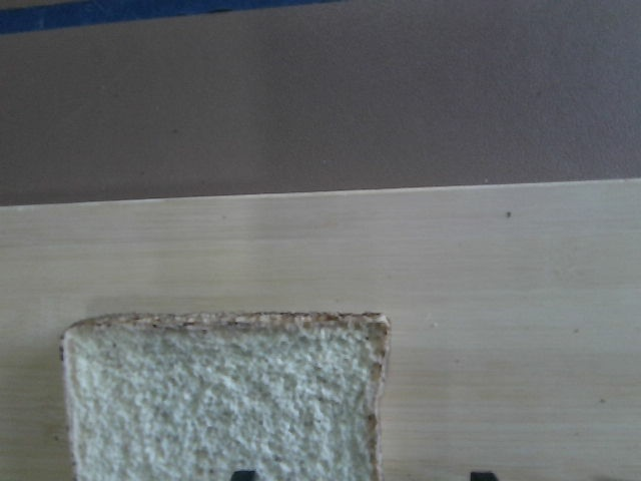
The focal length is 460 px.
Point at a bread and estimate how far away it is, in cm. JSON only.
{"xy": [190, 396], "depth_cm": 16.1}
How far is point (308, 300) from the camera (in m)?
0.16
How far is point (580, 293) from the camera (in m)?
0.15
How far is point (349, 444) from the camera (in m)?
0.15
